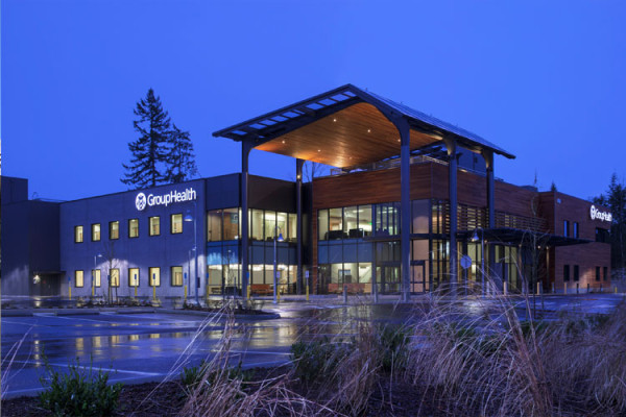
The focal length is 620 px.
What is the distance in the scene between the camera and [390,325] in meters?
8.86

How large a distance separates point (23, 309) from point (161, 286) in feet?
77.5

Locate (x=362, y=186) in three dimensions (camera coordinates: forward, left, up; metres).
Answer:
(47.09, -3.75, 1.70)

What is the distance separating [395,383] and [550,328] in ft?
8.89

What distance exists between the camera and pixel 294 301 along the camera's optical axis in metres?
37.7

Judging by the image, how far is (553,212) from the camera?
5400 centimetres

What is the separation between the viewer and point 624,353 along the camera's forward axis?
6895mm

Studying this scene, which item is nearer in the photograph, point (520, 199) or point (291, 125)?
point (291, 125)

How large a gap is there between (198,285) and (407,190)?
16431 millimetres

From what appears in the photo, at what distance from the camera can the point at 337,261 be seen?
48250 mm

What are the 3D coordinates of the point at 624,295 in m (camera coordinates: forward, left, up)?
(10.08, -5.04, -1.41)

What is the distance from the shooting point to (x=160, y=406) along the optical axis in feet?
19.4

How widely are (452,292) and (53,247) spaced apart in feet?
195

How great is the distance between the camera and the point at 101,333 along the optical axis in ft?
59.0

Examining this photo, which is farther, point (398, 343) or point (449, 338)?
point (398, 343)

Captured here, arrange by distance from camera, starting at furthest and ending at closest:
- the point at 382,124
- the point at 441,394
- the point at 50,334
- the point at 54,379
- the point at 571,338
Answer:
the point at 382,124, the point at 50,334, the point at 571,338, the point at 441,394, the point at 54,379

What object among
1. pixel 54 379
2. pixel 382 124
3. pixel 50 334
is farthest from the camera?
pixel 382 124

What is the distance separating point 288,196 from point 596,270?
109ft

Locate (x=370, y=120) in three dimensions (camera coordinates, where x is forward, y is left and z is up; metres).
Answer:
(42.31, -3.93, 5.99)

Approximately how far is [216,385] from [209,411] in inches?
11.9

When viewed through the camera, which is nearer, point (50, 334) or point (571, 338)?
point (571, 338)

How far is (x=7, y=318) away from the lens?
934 inches

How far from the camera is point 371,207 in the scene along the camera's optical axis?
46781 millimetres
